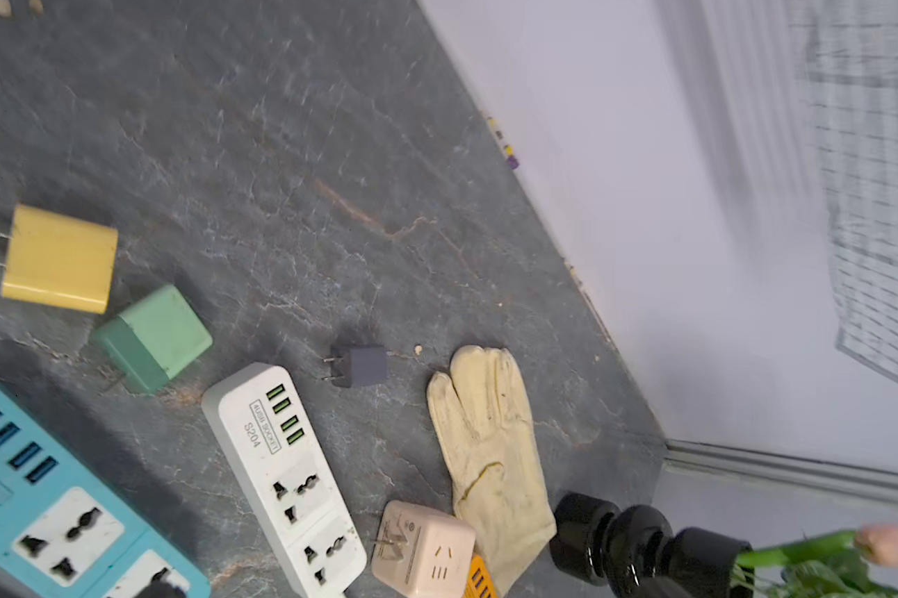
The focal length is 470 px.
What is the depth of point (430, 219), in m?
0.42
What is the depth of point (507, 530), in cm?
49.6
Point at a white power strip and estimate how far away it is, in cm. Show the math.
Position in the image: (286, 479)
Edge pixels: (250, 506), (330, 466)
Size in pixels = √((330 - 250)² + (506 - 466)²) = 89 px
Physical size ≈ 5.6 cm
Distance from the camera = focal length · physical size / size in pixels = 470 · 5.6 / 89 = 29.6 cm
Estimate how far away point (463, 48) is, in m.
0.45
